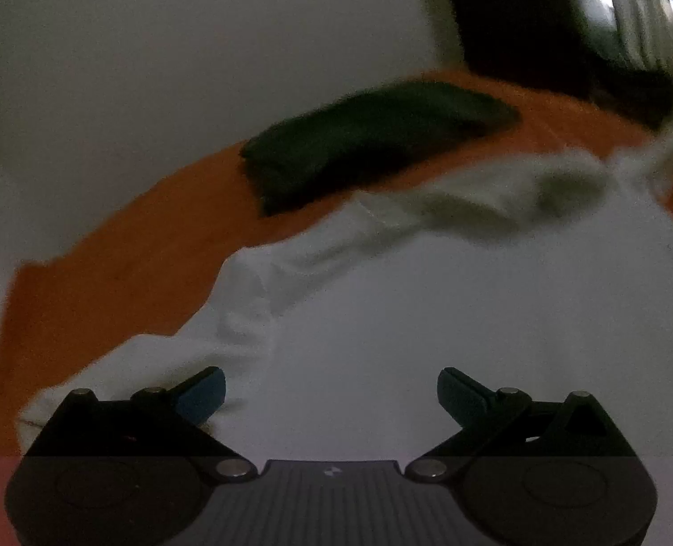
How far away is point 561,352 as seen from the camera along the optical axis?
0.214 m

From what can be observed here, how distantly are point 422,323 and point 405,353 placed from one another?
1.26 inches

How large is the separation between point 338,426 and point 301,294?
0.152 metres

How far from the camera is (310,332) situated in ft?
1.015

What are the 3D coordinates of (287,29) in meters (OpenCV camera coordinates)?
(-0.147, -0.747, 0.813)

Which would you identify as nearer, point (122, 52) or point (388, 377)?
point (388, 377)

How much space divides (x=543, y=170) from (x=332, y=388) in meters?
0.307

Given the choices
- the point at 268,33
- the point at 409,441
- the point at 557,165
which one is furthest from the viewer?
the point at 268,33

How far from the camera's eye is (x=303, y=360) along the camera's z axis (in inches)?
11.37

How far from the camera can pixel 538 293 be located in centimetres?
26.0

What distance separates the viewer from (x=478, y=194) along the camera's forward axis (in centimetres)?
33.9

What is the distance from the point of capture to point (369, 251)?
1.213ft

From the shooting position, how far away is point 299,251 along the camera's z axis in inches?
15.27

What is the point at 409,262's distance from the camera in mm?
339

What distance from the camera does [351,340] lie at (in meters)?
0.292

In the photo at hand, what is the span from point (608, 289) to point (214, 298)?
16.10 inches

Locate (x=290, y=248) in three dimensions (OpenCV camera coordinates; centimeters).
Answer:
(-5.4, -2.9, 39.2)

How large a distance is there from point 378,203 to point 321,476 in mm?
363

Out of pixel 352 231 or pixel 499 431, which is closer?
pixel 499 431

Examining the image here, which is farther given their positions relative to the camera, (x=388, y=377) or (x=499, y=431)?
(x=388, y=377)

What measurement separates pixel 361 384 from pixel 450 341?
3.22 inches

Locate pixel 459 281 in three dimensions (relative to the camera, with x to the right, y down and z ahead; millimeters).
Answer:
(115, 8, 300)

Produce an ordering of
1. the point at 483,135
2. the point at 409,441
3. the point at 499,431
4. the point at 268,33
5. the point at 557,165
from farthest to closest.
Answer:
the point at 268,33 → the point at 483,135 → the point at 557,165 → the point at 409,441 → the point at 499,431
